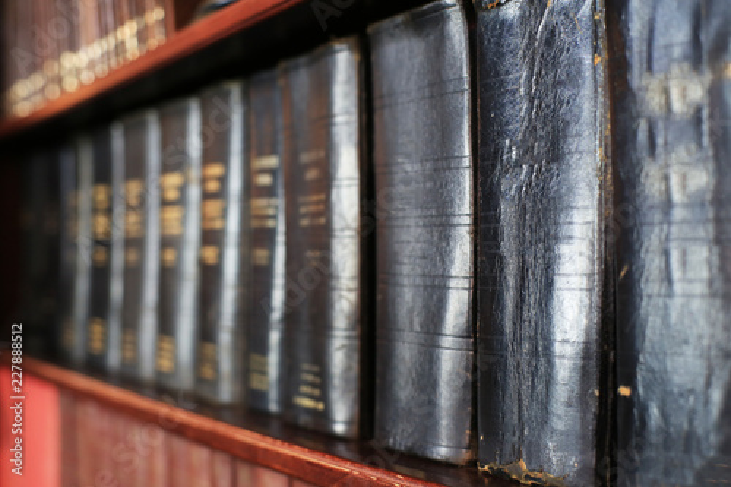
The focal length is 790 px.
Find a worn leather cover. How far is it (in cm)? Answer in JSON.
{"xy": [325, 237], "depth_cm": 50.8}
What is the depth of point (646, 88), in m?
0.401
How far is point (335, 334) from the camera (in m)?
0.503
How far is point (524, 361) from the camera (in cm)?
42.9
